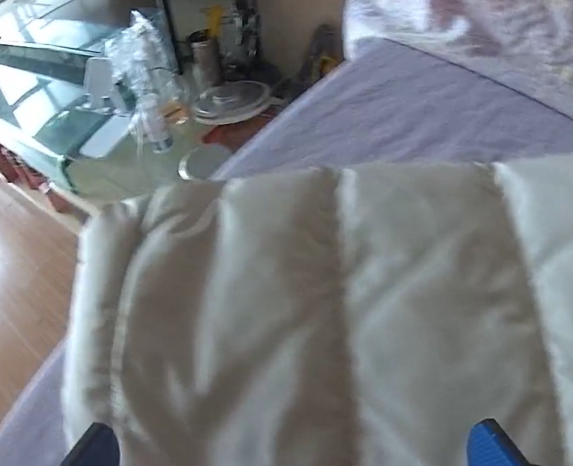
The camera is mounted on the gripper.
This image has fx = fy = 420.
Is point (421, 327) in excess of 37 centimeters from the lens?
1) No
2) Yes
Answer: 1
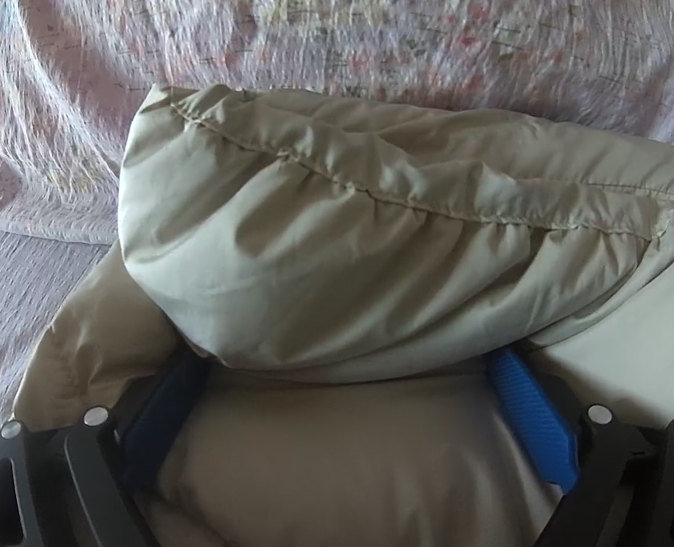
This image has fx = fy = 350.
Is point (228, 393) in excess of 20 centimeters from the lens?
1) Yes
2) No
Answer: 2
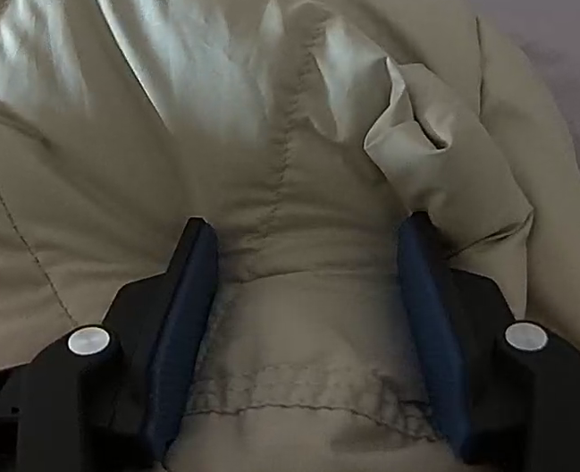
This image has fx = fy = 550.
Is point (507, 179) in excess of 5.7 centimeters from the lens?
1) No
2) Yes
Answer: 2
